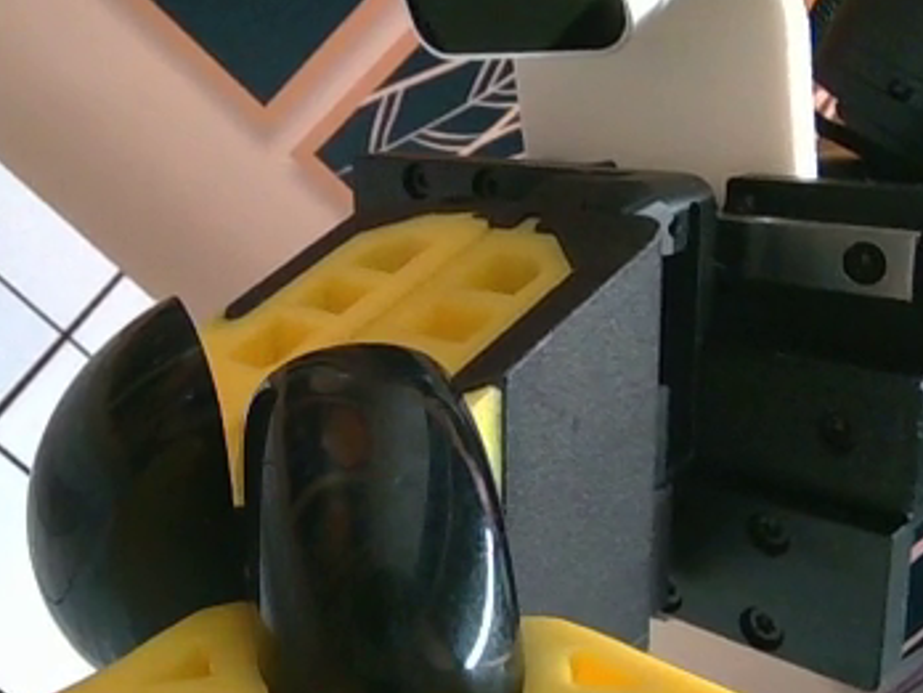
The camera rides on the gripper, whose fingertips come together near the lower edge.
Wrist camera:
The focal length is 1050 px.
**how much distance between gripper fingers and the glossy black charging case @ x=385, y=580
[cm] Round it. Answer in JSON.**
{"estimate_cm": 2}

